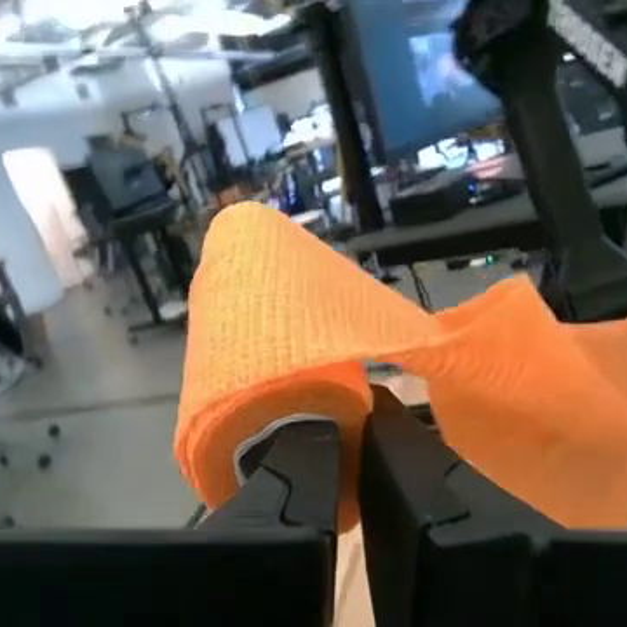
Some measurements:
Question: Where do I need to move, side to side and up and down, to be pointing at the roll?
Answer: 0.5 in to the left, then 0.8 in up.

